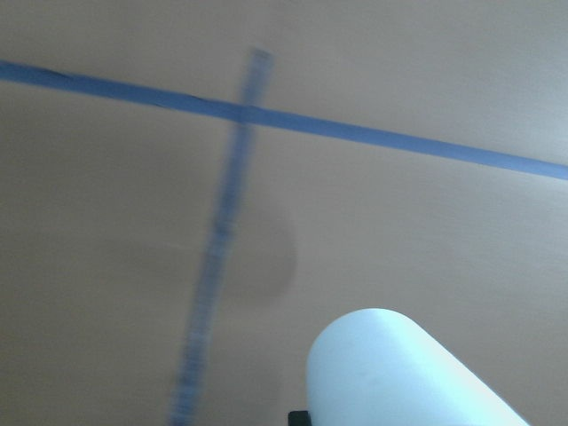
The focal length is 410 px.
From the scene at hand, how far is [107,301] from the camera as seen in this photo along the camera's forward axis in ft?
0.730

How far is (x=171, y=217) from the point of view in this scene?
0.226 metres

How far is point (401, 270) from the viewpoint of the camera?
26.9cm

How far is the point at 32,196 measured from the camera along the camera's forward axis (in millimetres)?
208

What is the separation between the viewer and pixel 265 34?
0.746 feet

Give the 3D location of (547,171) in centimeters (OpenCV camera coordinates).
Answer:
(18.6, -3.1, 29.2)

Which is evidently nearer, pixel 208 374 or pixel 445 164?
pixel 208 374

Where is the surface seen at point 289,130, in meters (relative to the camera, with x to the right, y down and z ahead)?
(0.003, -0.049, 0.237)

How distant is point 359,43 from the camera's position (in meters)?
0.243

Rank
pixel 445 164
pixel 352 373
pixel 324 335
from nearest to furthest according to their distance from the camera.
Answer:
1. pixel 352 373
2. pixel 324 335
3. pixel 445 164

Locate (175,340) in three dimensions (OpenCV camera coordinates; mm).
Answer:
(-62, 71, 234)

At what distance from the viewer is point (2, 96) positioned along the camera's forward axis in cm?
19.9

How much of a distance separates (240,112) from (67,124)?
0.290 feet

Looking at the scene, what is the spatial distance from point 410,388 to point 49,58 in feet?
0.707

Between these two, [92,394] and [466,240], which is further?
[466,240]

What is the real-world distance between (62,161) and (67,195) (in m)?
0.018

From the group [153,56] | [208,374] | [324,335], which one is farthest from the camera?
[208,374]

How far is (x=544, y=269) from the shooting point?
11.89 inches

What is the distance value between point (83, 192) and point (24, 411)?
0.402 ft

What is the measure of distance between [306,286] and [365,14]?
0.540 ft

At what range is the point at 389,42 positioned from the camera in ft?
0.812

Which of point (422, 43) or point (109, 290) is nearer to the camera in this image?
point (109, 290)

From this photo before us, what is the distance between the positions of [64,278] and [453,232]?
9.35 inches
